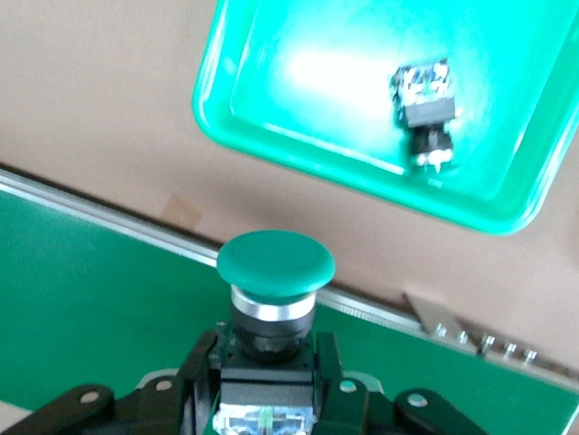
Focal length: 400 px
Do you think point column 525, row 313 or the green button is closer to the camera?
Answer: the green button
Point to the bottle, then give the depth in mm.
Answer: I'd need a view that shows the bottle, and this one doesn't.
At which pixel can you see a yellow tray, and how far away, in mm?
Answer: I'd need a view that shows the yellow tray, and this one doesn't.
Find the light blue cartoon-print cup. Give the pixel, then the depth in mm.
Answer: I don't see any light blue cartoon-print cup in this image.
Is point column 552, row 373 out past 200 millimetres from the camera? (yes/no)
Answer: yes
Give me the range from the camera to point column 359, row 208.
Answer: about 303 millimetres
